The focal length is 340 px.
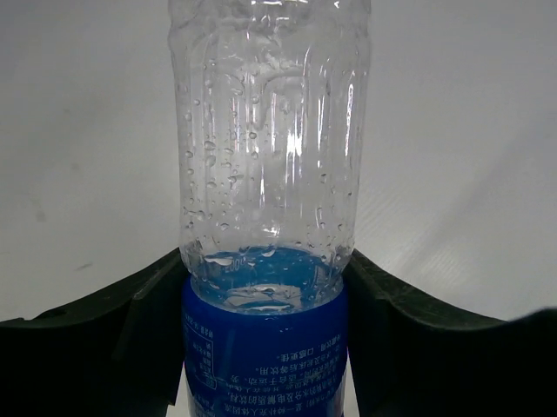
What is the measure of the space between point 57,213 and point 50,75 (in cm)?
10.4

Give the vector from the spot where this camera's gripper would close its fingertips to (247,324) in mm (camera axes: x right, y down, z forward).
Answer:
(-3, 12, -62)

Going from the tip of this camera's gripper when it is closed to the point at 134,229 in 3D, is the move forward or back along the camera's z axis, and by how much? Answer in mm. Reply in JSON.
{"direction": "forward", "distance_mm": 104}

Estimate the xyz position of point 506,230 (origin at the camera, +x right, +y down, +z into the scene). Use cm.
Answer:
(18.4, 1.4, 27.5)

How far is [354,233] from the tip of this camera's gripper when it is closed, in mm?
132

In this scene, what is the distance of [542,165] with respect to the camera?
0.279m

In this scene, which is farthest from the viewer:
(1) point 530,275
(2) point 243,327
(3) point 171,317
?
(1) point 530,275

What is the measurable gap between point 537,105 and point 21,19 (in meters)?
0.413

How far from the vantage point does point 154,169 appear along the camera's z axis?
0.256m

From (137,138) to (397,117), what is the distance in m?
0.203

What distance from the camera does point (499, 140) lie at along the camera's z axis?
27.7 centimetres

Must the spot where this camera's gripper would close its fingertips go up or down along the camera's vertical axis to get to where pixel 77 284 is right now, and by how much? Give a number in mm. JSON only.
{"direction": "down", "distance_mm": 36}

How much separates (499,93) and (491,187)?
0.258 feet

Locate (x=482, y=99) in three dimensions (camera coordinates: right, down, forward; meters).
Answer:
(0.166, -0.094, 0.277)

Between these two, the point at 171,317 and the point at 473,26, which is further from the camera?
the point at 473,26

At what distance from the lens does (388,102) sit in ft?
0.888

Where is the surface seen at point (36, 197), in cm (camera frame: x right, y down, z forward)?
(-18.1, -1.2, 24.9)

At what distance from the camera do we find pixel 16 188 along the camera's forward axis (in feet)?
0.816

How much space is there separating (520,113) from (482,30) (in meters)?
0.075

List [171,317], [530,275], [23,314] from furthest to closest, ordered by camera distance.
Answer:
[530,275] > [23,314] > [171,317]

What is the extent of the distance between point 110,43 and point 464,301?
34.2 cm

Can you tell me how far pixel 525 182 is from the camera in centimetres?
27.8

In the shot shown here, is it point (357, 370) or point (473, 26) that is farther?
point (473, 26)

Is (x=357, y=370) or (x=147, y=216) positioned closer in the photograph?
(x=357, y=370)

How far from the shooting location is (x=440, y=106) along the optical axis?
0.899ft

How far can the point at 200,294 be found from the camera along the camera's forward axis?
0.101 metres

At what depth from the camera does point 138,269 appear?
0.829ft
